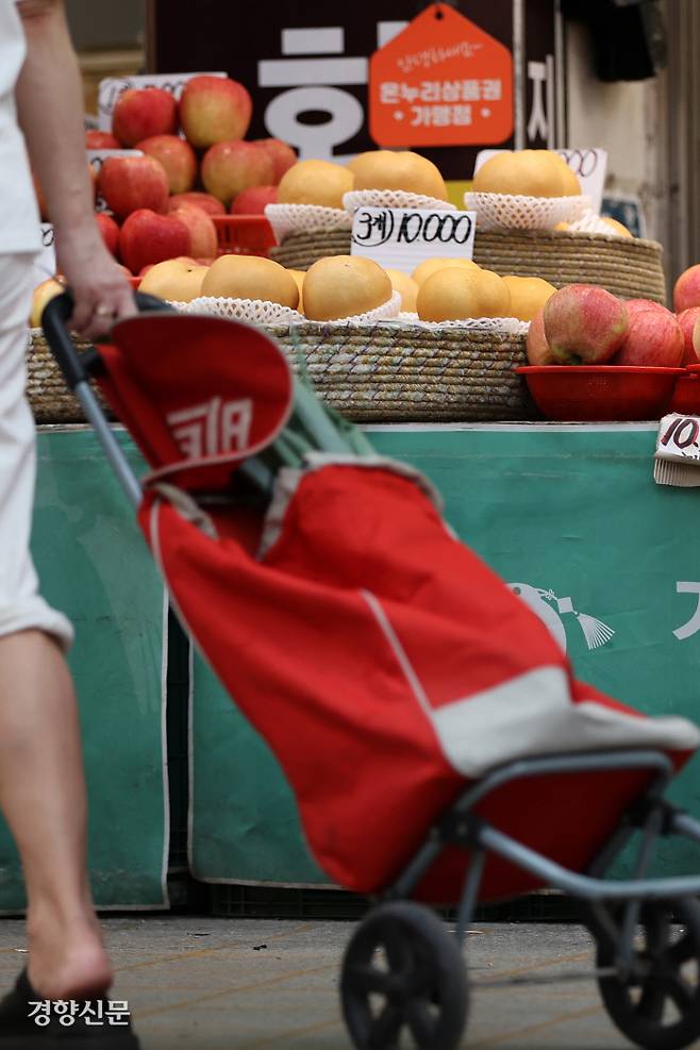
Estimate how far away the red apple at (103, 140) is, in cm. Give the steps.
Edges: (85, 145), (120, 145)
True size ≈ 11.1 cm
Size in pixels = 120 - 85 = 35 px
Focal length ≈ 2980 px
Distance = focal length * true size / size in pixels = 2980 * 11.1 / 35 = 945.1 cm
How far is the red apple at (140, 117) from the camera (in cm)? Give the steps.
Edges: (111, 119), (177, 119)
True size ≈ 21.5 cm
Size in pixels = 177 - 111 = 66 px
Distance = focal length * true size / size in pixels = 2980 * 21.5 / 66 = 970.8 cm
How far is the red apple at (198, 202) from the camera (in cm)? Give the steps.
Edges: (170, 198), (226, 211)
True size ≈ 17.6 cm
Size in pixels = sqrt((226 - 170)^2 + (211 - 198)^2) = 57 px
Distance = focal length * true size / size in pixels = 2980 * 17.6 / 57 = 920.1 cm
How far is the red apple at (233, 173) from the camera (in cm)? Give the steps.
Edges: (200, 172), (274, 172)
True size ≈ 23.7 cm
Size in pixels = 274 - 200 = 74 px
Distance = focal length * true size / size in pixels = 2980 * 23.7 / 74 = 954.4 cm
